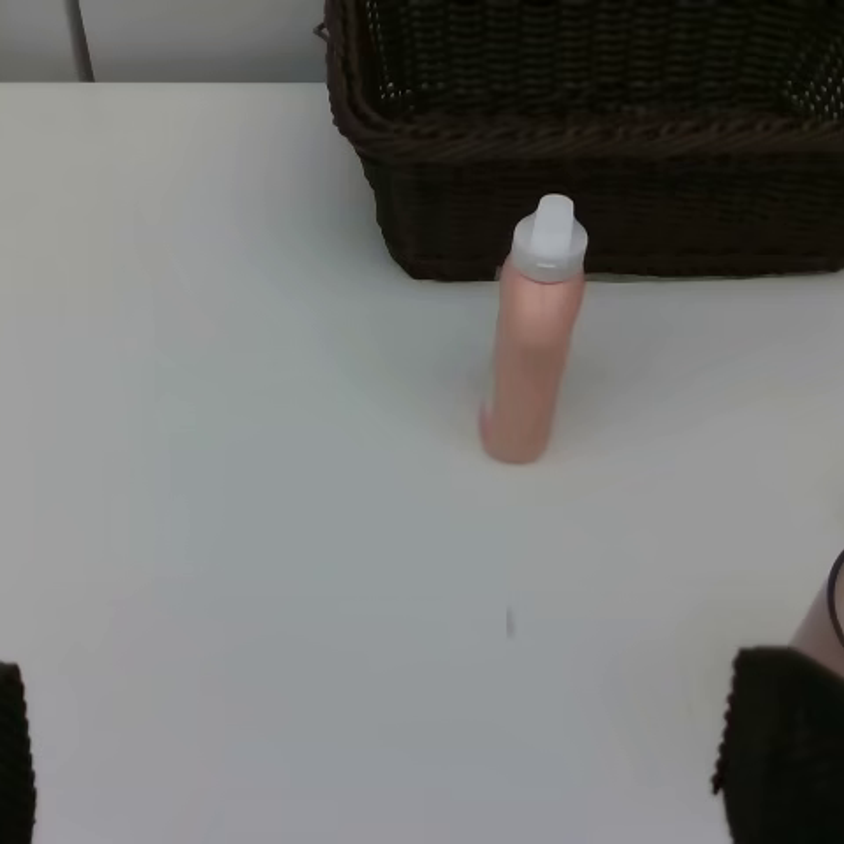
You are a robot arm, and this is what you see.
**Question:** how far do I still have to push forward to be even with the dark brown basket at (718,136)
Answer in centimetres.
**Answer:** 36.7 cm

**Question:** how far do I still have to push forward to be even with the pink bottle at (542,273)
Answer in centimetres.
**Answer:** 28.1 cm

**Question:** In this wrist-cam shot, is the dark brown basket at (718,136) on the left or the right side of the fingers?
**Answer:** Right

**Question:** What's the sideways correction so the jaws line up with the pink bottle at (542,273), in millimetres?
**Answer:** Right: 70 mm

